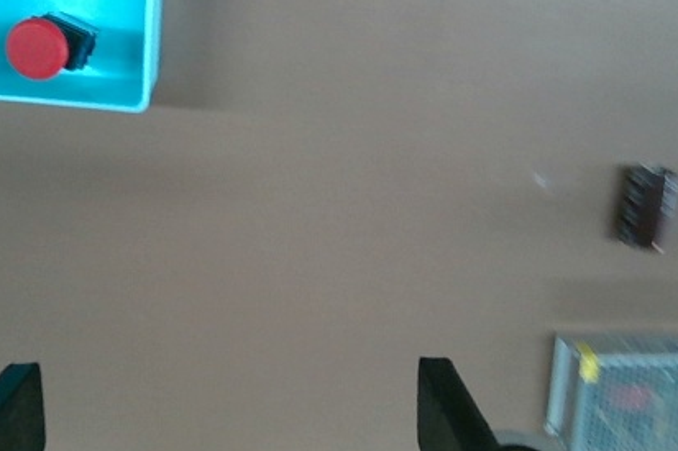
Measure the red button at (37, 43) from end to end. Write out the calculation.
True span ~ 3.8 cm
Edge pixels: (37, 18), (37, 79)
Span in pixels = 79 - 18 = 61 px
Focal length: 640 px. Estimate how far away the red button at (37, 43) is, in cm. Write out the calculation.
Distance = focal length * true span / span in pixels = 640 * 3.8 / 61 = 39.9 cm
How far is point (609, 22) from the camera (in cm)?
47.0
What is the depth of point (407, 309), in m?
0.520
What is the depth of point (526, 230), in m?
0.506
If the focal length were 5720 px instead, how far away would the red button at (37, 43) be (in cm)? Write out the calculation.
Distance = focal length * true span / span in pixels = 5720 * 3.8 / 61 = 356.3 cm
